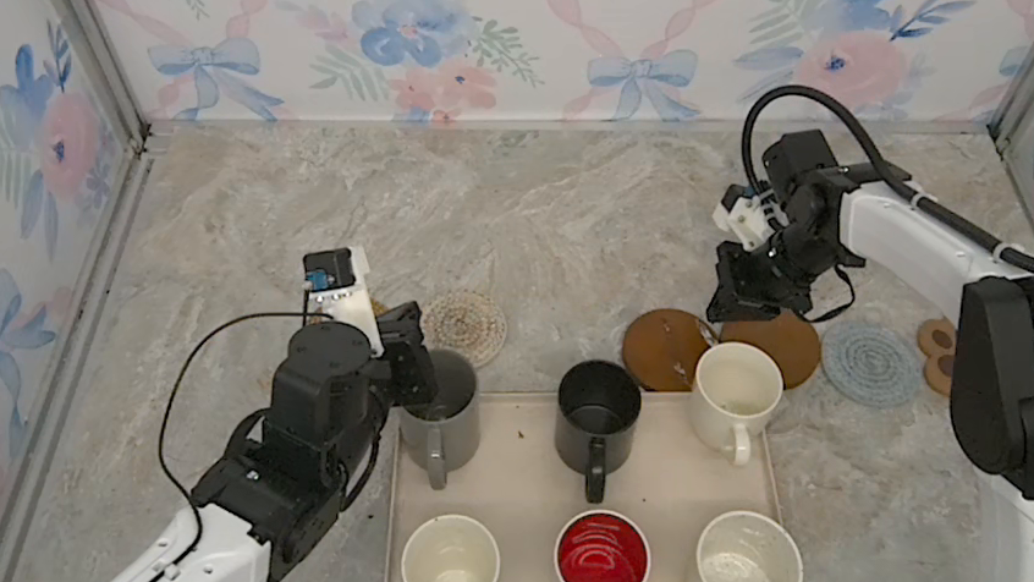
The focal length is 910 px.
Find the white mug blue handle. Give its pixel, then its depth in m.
(450, 566), 0.844 m
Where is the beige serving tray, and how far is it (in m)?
(674, 483), 0.918 m
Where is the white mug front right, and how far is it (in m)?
(747, 566), 0.853 m
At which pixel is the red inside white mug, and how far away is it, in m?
(603, 556), 0.854 m
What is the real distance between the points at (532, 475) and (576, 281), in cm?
24.5
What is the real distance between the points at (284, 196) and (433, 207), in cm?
19.2
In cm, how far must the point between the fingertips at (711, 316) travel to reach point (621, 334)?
10.2
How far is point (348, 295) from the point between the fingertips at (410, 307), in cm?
11.5
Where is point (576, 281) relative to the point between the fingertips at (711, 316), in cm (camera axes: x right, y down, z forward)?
-14.4, -3.3, 7.3
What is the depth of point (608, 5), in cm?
111.3
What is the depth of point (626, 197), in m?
1.161
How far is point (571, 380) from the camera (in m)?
0.884
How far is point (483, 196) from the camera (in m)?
1.161
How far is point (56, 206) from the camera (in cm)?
108.4
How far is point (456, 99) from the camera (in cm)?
123.6
